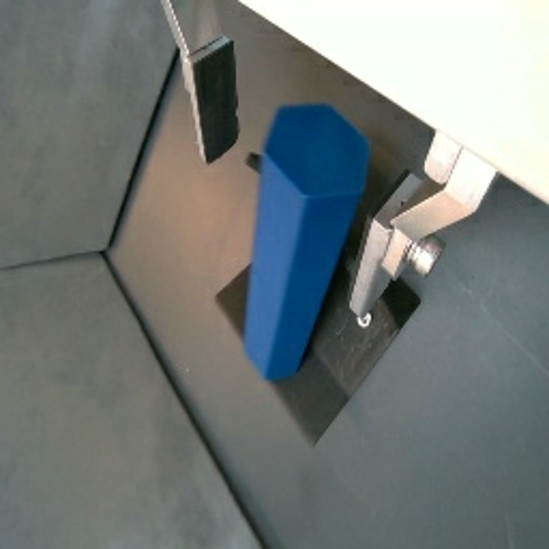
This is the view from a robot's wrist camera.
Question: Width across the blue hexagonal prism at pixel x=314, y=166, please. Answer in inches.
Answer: Approx. 1.7 in

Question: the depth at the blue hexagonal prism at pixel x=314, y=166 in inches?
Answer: Approx. 5.6 in

